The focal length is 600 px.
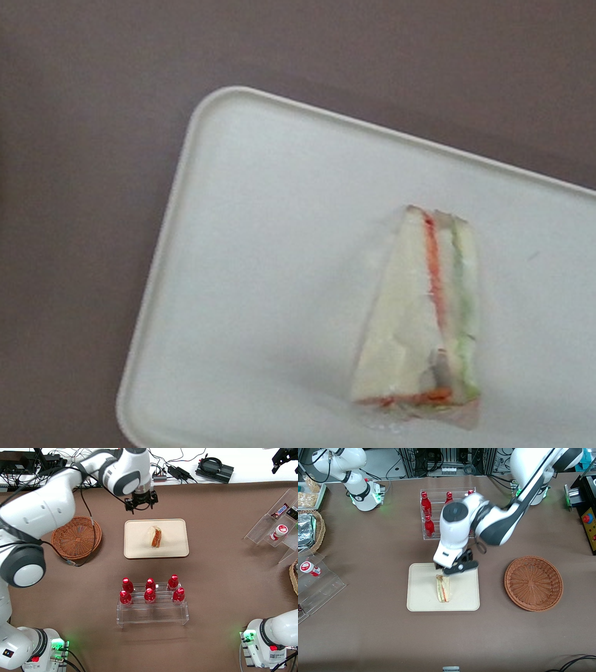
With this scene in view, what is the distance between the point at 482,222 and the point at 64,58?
0.314 m

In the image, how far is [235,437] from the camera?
0.427 metres

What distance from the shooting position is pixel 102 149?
438 mm

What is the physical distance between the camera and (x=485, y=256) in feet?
1.383

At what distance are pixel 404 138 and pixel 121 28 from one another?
211 millimetres

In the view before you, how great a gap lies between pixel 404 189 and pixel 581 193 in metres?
0.127

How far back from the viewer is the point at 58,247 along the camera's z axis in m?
0.437

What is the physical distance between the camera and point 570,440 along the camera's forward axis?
1.358ft

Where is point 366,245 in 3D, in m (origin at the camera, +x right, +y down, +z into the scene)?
(0.049, 0.016, 0.427)

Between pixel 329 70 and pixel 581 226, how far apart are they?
21.2 cm

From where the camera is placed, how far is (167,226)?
43.4cm

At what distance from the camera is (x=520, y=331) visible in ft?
1.373

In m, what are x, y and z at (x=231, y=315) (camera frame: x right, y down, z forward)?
(-0.047, 0.066, 0.430)

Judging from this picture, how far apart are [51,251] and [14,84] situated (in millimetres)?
118

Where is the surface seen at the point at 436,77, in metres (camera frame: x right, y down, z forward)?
(0.099, -0.102, 0.429)

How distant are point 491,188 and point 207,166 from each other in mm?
201

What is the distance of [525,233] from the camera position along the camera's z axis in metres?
0.421

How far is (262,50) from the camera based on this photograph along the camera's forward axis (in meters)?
0.435
